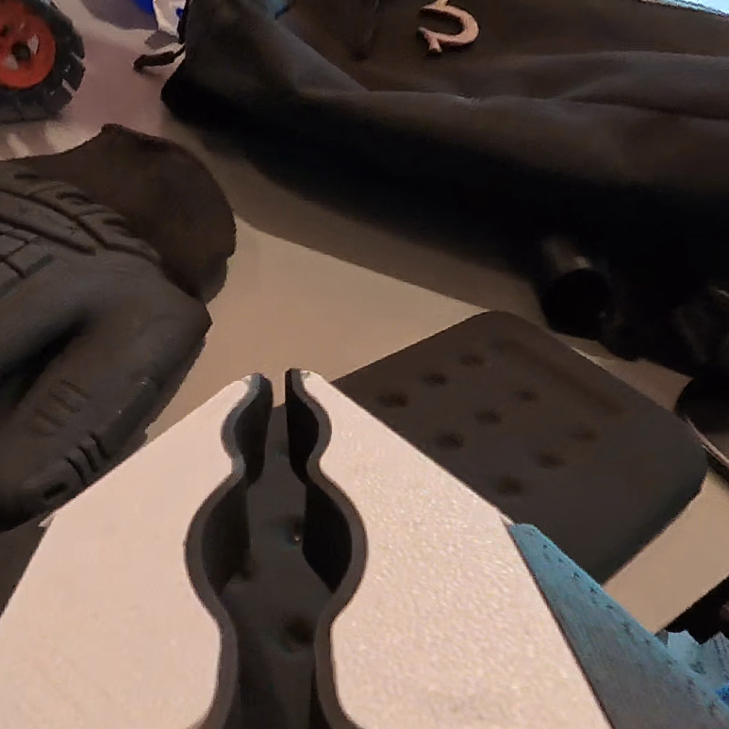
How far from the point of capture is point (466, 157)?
1.031 feet

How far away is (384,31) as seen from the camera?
15.54 inches

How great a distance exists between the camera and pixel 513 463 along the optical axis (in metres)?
0.238

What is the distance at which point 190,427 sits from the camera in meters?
0.112

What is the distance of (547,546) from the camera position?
0.093 m

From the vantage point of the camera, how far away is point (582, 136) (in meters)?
0.316

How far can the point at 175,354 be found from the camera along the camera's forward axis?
0.786ft
